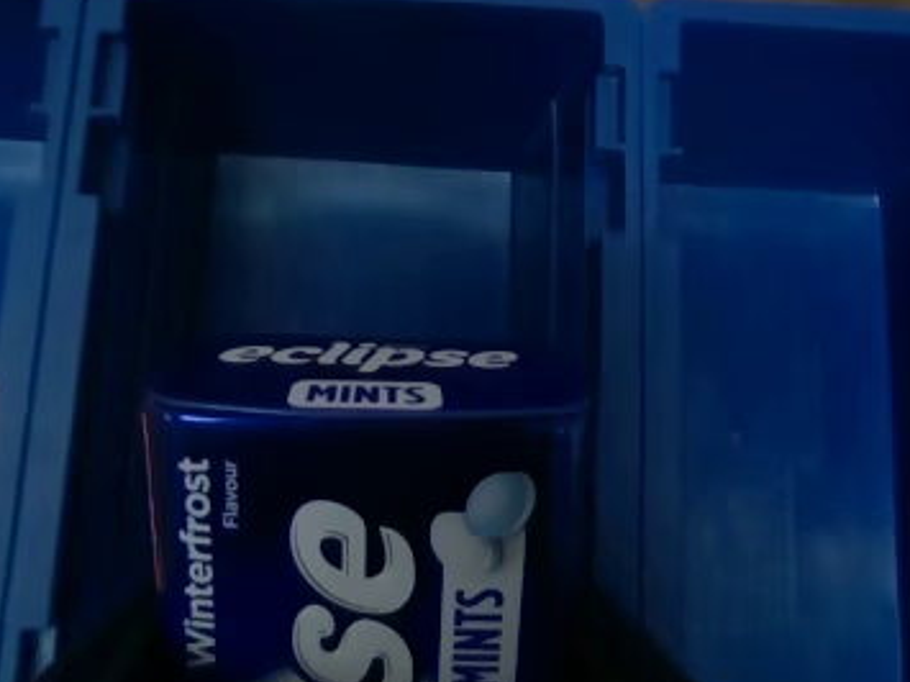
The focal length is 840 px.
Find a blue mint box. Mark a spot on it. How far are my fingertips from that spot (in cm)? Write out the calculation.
Where the fingertips would meet: at (397, 566), depth ≈ 9.9 cm
Blue mint box: at (362, 532), depth ≈ 6.9 cm
Forward = object depth - fingertip depth = 6.9 - 9.9 = -3.0 cm
Right of the fingertips ≈ -0.3 cm
Down from the fingertips ≈ -1.2 cm
Distance = √(forward² + right² + down²) = √((-3.0)² + (-0.3)² + (-1.2)²) = 3.2 cm
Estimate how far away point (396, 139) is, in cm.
20.8
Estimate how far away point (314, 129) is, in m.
0.204
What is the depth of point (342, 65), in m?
0.172
